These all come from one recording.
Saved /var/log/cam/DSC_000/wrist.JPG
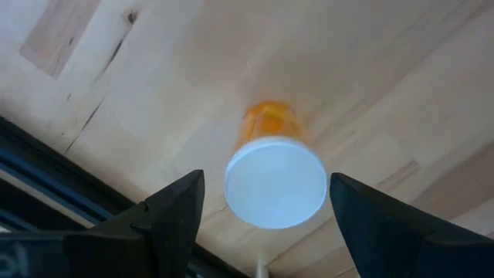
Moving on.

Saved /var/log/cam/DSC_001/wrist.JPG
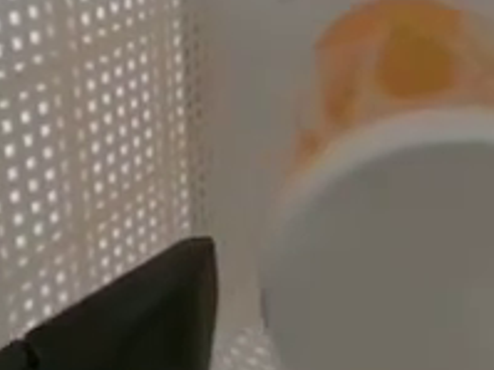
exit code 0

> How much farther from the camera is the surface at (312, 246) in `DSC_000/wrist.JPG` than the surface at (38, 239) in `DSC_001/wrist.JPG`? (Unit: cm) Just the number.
9.0
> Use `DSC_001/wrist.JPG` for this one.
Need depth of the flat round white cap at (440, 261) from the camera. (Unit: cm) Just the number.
9.2
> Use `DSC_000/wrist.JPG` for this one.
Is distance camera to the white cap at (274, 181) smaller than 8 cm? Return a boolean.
false
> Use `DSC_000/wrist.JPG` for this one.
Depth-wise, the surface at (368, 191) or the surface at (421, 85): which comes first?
surface at (368, 191)
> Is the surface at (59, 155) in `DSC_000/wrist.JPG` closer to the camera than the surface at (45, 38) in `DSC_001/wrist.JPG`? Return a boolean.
false
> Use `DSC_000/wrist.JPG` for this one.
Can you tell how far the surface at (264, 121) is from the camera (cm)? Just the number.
13.8
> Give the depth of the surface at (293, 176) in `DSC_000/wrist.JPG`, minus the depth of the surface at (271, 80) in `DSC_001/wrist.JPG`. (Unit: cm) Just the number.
-5.8
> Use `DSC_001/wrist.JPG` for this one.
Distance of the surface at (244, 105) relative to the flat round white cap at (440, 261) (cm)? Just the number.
8.2
